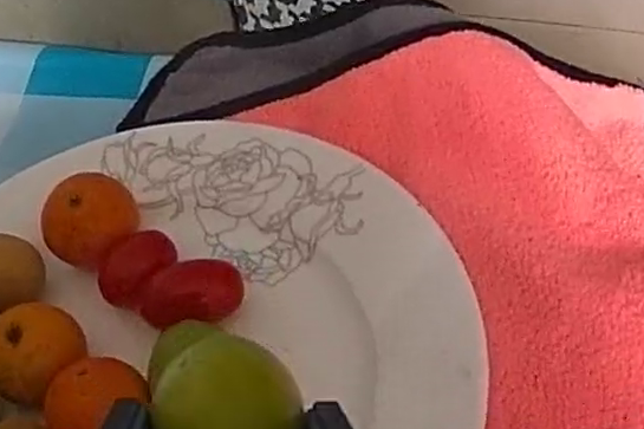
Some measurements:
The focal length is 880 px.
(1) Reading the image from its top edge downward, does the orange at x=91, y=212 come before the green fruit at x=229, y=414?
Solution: Yes.
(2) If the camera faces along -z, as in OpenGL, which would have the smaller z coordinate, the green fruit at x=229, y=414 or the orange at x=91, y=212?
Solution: The orange.
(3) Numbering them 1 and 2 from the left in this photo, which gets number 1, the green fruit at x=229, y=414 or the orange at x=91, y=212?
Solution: The orange.
